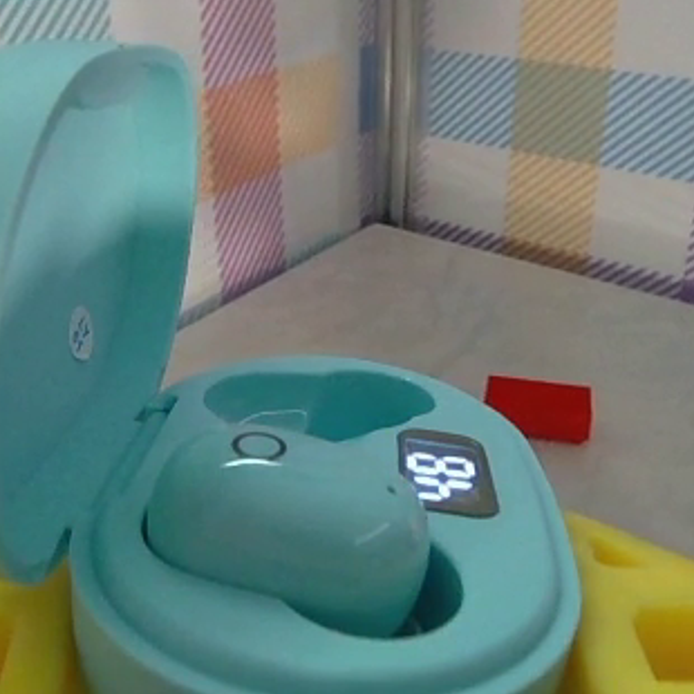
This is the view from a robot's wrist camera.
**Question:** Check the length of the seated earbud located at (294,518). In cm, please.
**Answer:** Probably 2.0cm.

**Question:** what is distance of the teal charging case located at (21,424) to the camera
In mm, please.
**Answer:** Its depth is about 72mm.

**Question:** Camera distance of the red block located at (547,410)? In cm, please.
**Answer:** I'd say 52.9cm.

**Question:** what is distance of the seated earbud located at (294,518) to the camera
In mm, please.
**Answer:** 60mm or so.

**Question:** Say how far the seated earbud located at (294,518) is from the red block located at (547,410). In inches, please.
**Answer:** Looks like 19.6in.

